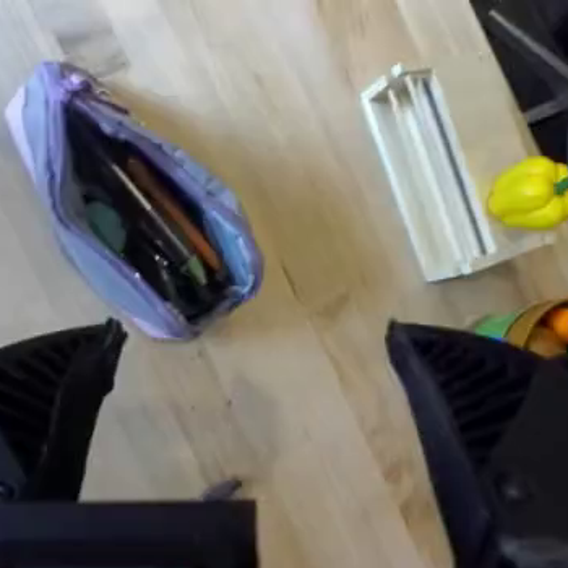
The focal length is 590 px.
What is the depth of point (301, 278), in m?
0.506
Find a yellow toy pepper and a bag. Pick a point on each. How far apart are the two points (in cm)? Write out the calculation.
Yellow toy pepper: at (533, 192), depth ≈ 46.8 cm
Bag: at (135, 205), depth ≈ 42.4 cm
Gap in the image plane ≈ 30.5 cm
Depth gap = 46.8 − 42.4 = 4.4 cm
Distance = √(gap in the image plane² + depth gap²) = √(30.5² + 4.4²) = 30.8 cm
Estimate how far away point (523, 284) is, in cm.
58.6
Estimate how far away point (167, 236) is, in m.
0.423
